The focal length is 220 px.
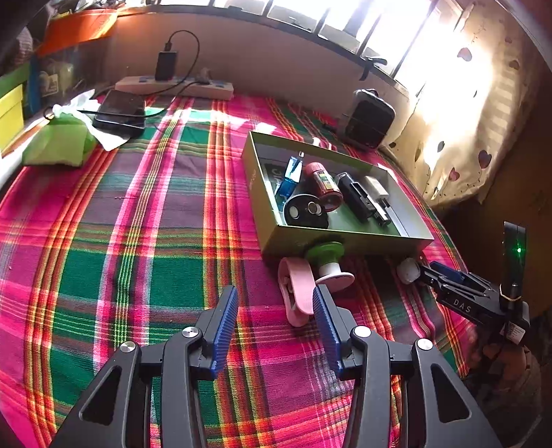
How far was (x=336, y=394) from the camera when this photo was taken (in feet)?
0.37

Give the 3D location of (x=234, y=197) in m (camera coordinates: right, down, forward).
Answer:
(-0.039, -0.025, 0.204)

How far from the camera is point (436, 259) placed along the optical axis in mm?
281

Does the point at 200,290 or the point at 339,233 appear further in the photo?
the point at 339,233

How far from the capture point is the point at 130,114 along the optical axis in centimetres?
21.5

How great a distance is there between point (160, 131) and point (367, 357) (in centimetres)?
30.9

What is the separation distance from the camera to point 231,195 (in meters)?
0.20

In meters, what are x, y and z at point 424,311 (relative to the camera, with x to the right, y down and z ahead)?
(0.175, 0.100, 0.196)

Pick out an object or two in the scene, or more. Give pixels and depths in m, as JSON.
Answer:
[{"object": "black charger", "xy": [166, 65], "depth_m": 0.308}, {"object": "pink clip", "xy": [296, 294], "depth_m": 0.133}, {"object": "phone", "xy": [121, 109], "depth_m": 0.217}, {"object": "green-and-white spool", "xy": [327, 259], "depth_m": 0.162}]

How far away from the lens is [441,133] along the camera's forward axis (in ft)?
1.60

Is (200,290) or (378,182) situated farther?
(378,182)

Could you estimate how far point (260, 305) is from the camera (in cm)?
14.3

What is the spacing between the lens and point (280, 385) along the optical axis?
109 mm

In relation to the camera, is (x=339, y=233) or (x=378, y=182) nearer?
(x=339, y=233)

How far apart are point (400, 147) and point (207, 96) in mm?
618

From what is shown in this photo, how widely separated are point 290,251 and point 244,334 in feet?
0.24

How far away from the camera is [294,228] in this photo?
0.15 metres

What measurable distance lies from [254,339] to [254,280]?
4.4 cm
